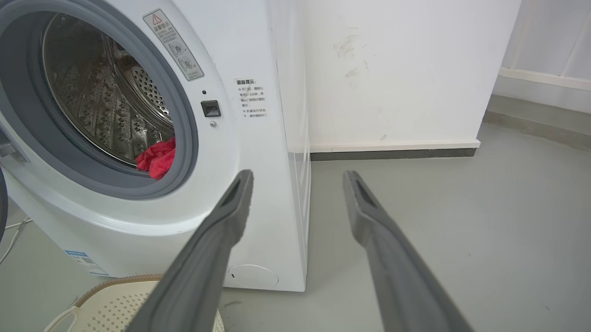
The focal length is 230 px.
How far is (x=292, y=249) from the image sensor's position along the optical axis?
1.451 ft

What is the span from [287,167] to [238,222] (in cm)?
24.3

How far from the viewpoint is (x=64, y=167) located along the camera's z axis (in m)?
0.407

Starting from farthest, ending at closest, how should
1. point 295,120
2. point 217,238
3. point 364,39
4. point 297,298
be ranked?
point 364,39
point 297,298
point 295,120
point 217,238

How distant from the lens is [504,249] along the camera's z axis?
1.948 feet

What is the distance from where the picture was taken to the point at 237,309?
0.545 m

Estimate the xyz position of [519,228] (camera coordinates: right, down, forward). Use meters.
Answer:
(0.669, 0.196, 0.642)

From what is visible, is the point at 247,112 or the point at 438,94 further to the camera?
the point at 438,94

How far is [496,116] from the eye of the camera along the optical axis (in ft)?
3.733

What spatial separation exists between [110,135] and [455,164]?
1.161 meters

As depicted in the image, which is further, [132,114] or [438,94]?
[438,94]

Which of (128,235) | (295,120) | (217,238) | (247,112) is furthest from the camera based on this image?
(128,235)

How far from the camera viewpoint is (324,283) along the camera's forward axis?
57.8cm

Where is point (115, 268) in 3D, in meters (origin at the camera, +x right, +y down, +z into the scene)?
(-0.463, 0.277, 0.573)

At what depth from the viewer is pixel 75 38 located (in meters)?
0.449

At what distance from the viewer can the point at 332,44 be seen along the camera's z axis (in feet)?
2.504

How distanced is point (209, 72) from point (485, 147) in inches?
46.60

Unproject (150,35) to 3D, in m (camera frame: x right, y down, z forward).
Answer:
(-0.169, -0.150, 0.263)

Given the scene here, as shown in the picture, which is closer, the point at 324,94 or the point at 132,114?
the point at 132,114

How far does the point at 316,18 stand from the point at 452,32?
0.439m

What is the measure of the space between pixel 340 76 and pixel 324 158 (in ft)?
1.189

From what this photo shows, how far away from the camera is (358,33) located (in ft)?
2.417

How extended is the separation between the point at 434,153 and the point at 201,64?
3.198ft
